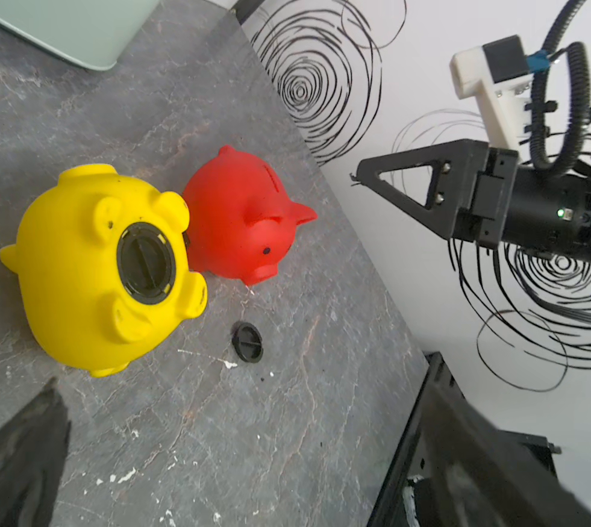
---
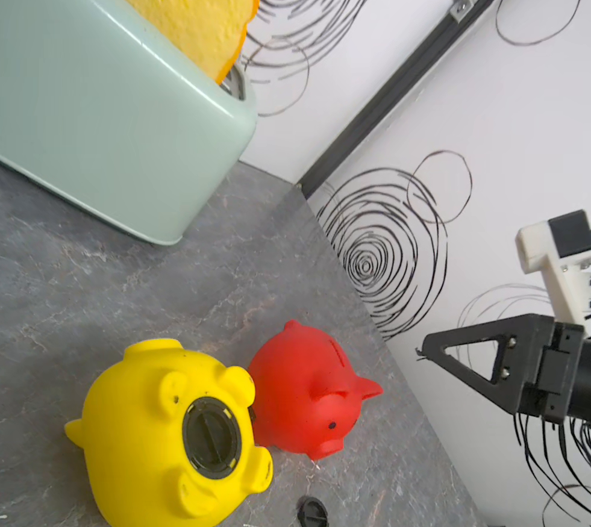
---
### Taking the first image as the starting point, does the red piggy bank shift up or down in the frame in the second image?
Down

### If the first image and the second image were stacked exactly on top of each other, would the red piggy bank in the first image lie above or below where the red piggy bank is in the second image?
Above

